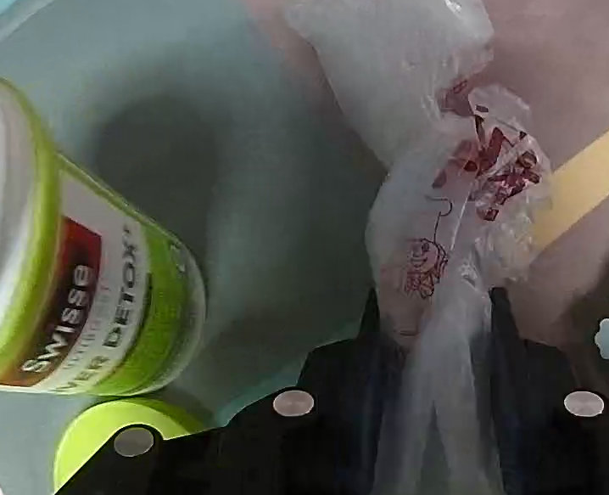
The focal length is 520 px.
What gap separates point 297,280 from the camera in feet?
0.453

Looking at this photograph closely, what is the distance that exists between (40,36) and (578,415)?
218mm

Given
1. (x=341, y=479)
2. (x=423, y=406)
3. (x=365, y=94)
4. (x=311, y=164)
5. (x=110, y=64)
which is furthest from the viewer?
(x=110, y=64)

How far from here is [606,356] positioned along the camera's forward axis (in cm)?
10.3

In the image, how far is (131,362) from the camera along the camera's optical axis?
107 mm

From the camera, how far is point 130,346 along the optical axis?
0.104 m

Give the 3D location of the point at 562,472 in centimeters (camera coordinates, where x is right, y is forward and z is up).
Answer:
(3.5, 6.4, -3.4)

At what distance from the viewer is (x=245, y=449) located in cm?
7.4

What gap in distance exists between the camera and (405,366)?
0.098 meters

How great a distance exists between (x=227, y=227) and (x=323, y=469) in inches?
3.33

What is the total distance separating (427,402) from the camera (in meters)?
0.092

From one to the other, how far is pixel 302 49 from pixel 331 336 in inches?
3.47

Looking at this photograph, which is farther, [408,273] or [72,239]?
[408,273]

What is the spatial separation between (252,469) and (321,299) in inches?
2.73

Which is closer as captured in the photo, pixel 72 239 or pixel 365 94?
pixel 72 239

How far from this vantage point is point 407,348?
101 millimetres

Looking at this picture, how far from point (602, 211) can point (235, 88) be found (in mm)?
116

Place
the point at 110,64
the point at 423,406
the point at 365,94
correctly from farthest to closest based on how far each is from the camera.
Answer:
the point at 110,64 > the point at 365,94 > the point at 423,406

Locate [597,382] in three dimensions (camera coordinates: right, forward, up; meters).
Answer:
(0.073, 0.116, -0.037)

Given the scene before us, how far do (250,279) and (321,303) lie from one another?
0.067ft

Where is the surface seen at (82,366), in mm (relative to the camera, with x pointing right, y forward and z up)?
(-43, 92, -23)

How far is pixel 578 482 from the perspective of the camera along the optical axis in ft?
0.204

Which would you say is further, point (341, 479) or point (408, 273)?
point (408, 273)
